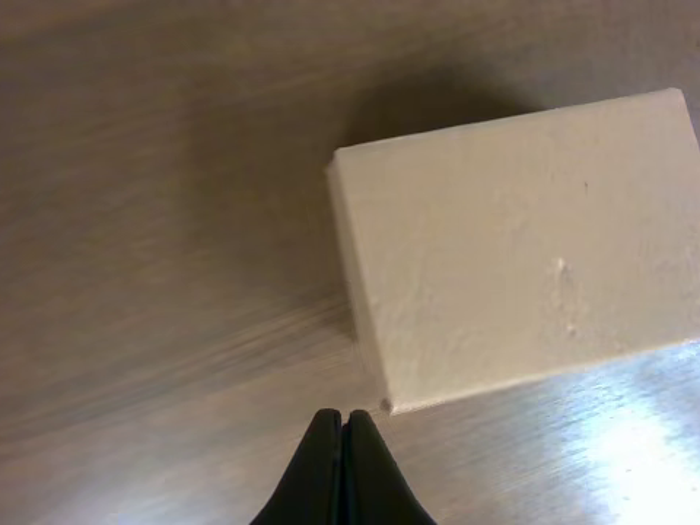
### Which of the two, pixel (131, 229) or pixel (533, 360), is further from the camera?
Pixel (131, 229)

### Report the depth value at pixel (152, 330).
34.2 cm

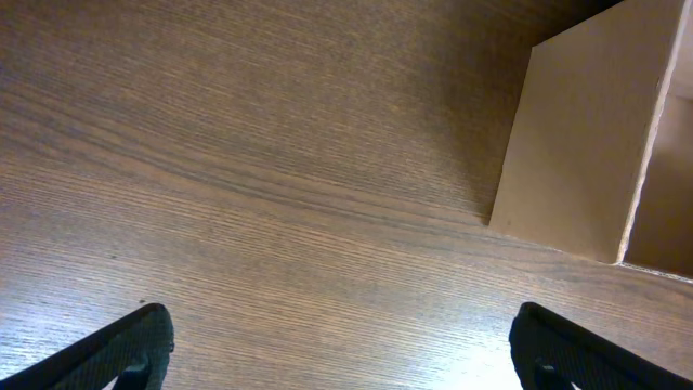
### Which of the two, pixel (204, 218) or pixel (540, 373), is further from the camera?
Pixel (204, 218)

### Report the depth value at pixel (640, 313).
27.9 cm

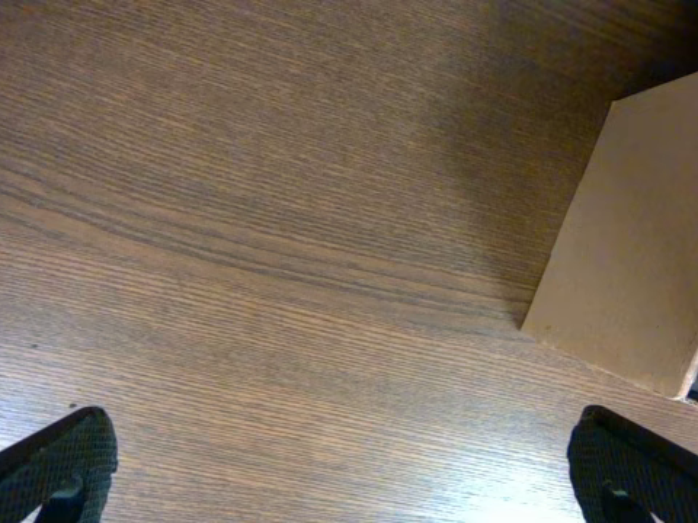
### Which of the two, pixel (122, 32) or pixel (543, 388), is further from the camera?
Pixel (543, 388)

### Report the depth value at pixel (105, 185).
21.9 cm

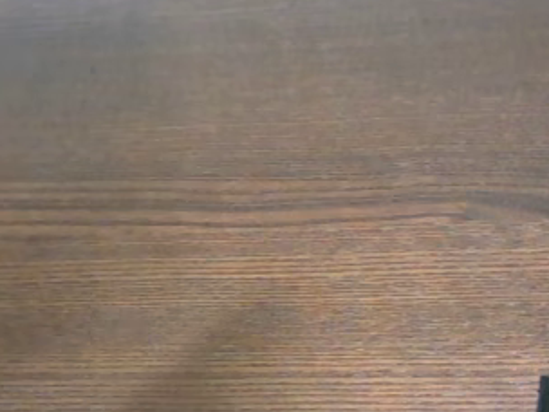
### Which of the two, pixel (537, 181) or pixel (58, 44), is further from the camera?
Pixel (58, 44)

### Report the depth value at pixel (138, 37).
37.1 cm

